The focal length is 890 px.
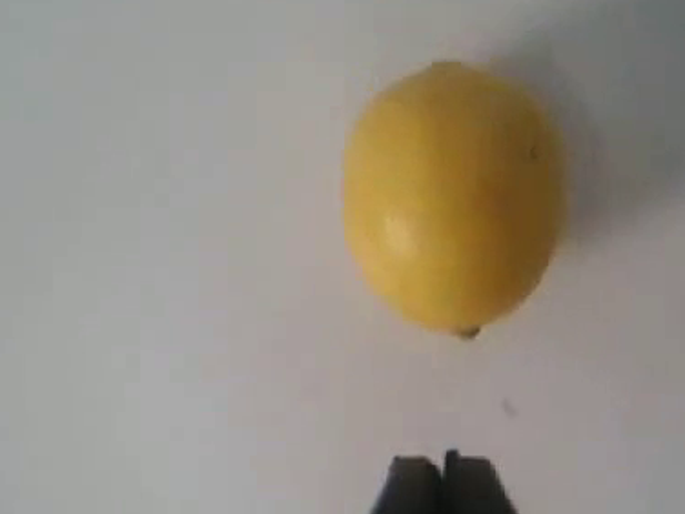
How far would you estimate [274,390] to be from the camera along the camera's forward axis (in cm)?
26.5

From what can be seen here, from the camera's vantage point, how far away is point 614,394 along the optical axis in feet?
0.835

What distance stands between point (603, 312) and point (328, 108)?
0.327ft

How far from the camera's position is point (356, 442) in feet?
0.861

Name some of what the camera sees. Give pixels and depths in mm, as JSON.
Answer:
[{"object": "lemon", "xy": [454, 197], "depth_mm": 204}]

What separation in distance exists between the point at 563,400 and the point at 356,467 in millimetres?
64

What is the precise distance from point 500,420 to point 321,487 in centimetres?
5.6

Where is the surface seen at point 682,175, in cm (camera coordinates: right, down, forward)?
(9.8, -2.4, 25.2)

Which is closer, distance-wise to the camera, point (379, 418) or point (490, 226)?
point (490, 226)

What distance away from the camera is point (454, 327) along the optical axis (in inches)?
8.68

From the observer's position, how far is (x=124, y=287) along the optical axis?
0.270 meters

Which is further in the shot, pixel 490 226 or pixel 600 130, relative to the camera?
pixel 600 130

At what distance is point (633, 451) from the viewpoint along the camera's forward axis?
25.4 centimetres

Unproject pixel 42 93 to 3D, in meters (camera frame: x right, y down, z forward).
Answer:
(-0.086, -0.047, 0.273)

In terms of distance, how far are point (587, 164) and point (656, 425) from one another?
0.258 feet

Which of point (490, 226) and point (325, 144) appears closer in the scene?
point (490, 226)

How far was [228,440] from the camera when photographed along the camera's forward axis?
26.6 cm

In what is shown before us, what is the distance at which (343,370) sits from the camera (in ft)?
0.863
